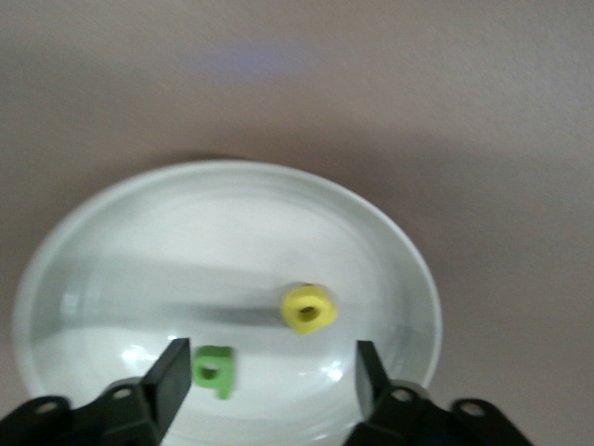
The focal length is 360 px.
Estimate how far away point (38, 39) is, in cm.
14.0
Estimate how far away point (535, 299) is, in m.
0.21
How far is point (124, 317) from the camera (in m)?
0.18
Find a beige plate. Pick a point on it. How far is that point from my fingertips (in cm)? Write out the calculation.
Where the fingertips would meet: at (275, 355), depth ≈ 16.4 cm
Beige plate: at (400, 252), depth ≈ 16.6 cm
Forward = object depth - fingertip depth = 16.6 - 16.4 = 0.2 cm
Right of the fingertips ≈ 5.7 cm
Down from the fingertips ≈ -4.7 cm
Distance = sqrt(forward^2 + right^2 + down^2) = sqrt(0.2^2 + 5.7^2 + (-4.7)^2) = 7.4 cm
